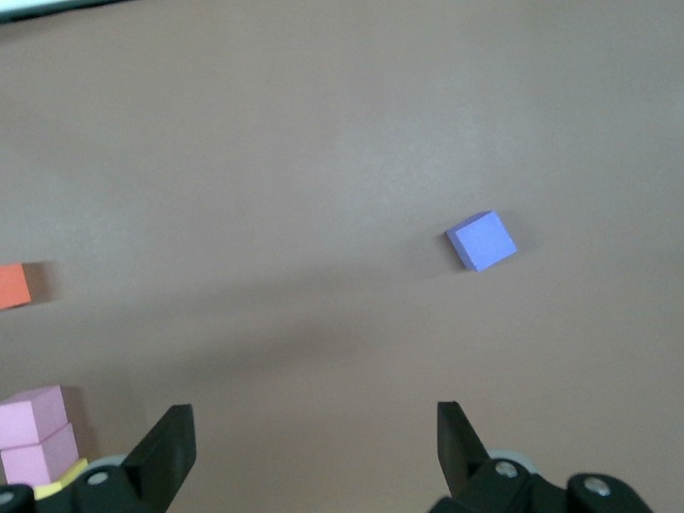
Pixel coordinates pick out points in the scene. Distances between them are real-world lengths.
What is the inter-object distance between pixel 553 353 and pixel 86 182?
0.730m

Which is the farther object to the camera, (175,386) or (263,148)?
(175,386)

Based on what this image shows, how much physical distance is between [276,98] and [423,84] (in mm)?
207

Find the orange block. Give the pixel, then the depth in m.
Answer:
(13, 284), 0.586 m

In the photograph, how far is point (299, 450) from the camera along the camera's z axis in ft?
2.077

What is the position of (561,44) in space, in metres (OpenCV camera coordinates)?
(0.297, -0.293, 0.561)

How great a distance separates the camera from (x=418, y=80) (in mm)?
572

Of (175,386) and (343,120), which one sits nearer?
(343,120)

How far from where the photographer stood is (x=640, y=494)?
0.625 m

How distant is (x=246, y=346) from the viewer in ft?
2.027

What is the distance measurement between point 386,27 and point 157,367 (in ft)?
1.953

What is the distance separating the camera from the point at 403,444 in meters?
0.628

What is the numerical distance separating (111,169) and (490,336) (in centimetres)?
60.3

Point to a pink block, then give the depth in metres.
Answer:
[37,410], 0.571 metres

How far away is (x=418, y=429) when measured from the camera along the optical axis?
0.624 m

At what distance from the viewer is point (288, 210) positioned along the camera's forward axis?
1.952ft

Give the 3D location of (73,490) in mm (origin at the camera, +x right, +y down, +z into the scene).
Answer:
(-65, 55, 98)

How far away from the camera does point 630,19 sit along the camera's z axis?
0.555 m

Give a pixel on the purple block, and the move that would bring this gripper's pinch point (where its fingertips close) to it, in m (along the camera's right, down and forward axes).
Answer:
(481,241), offset (0.188, -0.082, 0.371)
